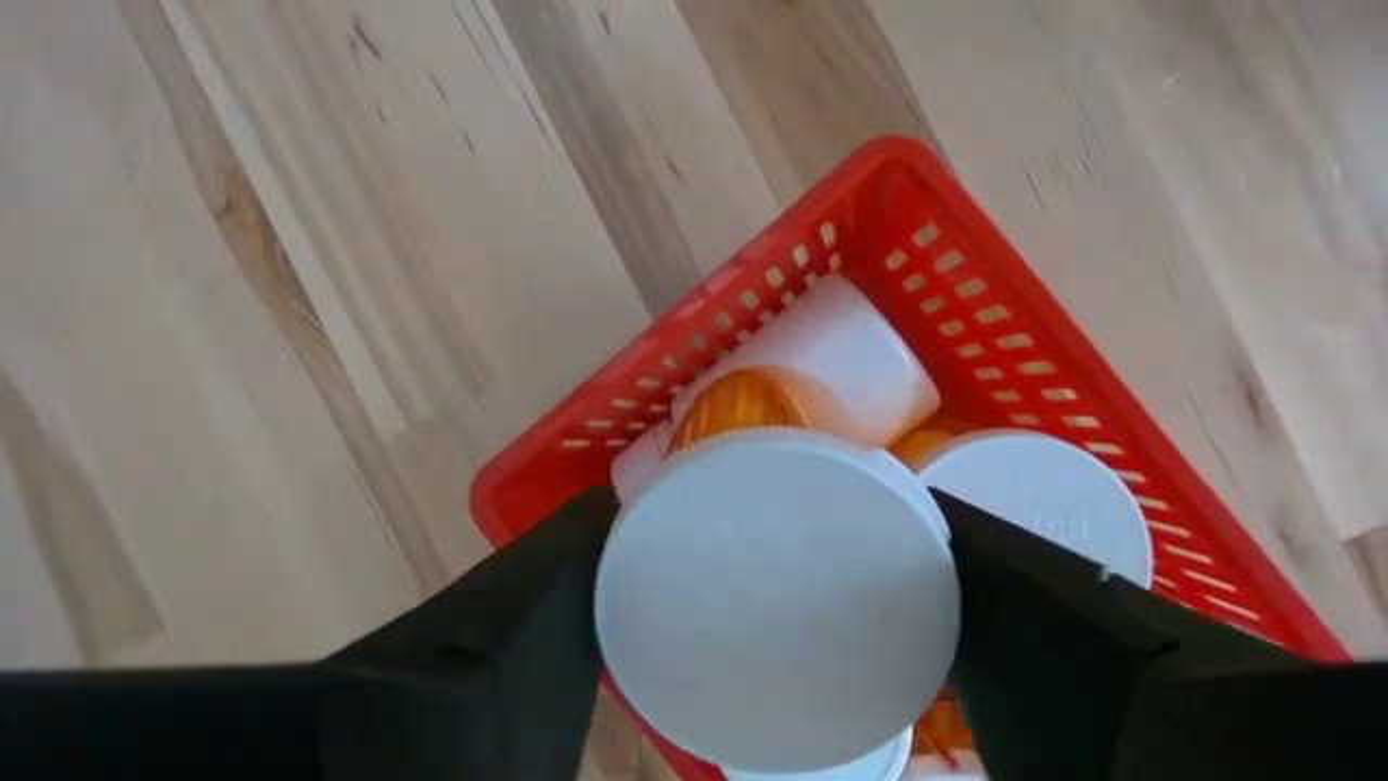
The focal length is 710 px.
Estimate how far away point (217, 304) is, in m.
0.21
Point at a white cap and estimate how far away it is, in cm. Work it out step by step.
Pixel: (777, 595)
Opposite edges: (595, 599), (957, 599)
Apparent span = 957 − 595 = 362 px
True span ≈ 4.1 cm
Depth = focal length × true span / apparent span = 710 × 4.1 / 362 = 8.0 cm
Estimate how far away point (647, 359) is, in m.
0.14
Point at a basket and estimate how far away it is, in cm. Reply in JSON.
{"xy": [883, 226], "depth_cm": 14.8}
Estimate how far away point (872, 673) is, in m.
0.08
